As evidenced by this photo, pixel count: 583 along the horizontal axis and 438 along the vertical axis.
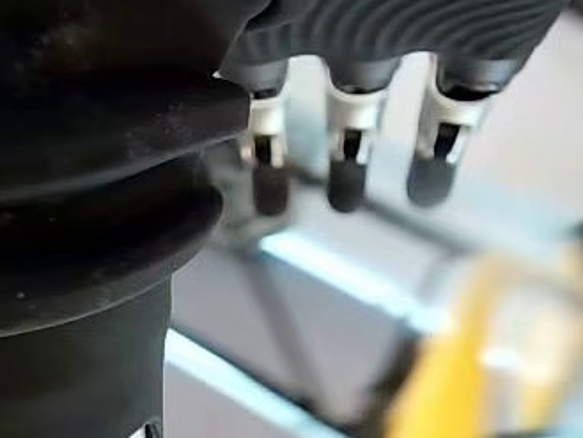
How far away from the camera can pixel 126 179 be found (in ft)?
0.203

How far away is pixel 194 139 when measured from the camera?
0.198 ft

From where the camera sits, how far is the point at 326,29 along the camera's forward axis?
0.096 m

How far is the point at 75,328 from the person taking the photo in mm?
63

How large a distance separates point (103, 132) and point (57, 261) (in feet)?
0.050

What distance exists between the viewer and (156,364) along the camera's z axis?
7.8 centimetres

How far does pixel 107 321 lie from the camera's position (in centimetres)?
6.6

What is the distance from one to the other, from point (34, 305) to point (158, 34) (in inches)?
1.20

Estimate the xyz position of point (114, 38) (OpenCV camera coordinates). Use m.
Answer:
(-0.017, -0.017, 0.051)

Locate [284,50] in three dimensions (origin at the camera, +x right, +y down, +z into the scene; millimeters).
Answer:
(-1, -31, 103)

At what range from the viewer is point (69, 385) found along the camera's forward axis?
6.6cm

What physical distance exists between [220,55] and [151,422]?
0.054 meters

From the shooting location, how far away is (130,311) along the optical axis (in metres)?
0.067

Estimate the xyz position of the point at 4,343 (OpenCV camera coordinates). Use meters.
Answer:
(-0.034, 0.015, 0.061)

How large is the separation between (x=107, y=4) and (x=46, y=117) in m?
0.012

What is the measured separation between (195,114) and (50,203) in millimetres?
18

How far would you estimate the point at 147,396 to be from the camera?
7.6 centimetres
